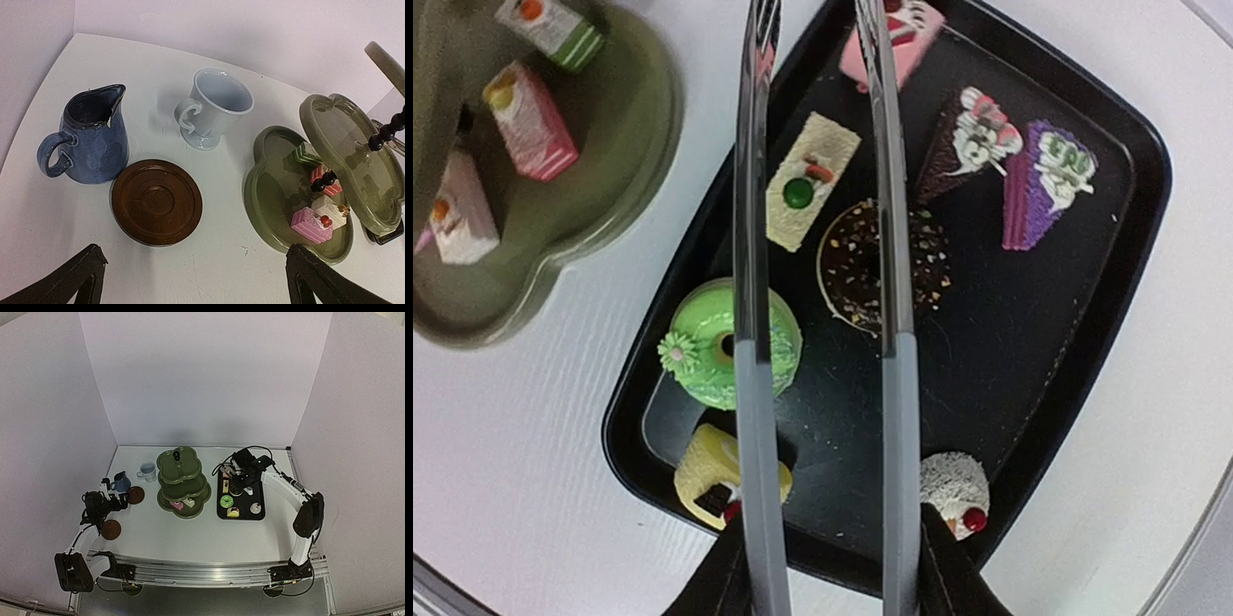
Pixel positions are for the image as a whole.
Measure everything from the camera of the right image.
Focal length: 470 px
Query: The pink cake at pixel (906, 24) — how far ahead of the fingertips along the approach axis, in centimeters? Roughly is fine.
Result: 17 cm
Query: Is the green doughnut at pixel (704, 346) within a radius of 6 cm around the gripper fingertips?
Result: no
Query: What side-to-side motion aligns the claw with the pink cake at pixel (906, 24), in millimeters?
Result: right by 35 mm
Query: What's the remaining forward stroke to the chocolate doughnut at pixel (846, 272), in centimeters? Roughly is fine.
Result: 14 cm
